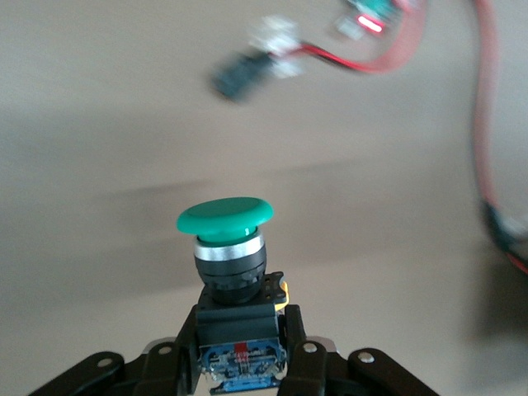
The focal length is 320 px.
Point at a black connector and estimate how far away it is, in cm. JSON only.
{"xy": [233, 78], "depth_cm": 18.8}
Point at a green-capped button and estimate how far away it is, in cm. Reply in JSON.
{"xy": [224, 220], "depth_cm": 12.3}
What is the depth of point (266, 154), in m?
0.217
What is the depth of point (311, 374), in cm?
9.5
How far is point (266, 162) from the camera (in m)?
0.219
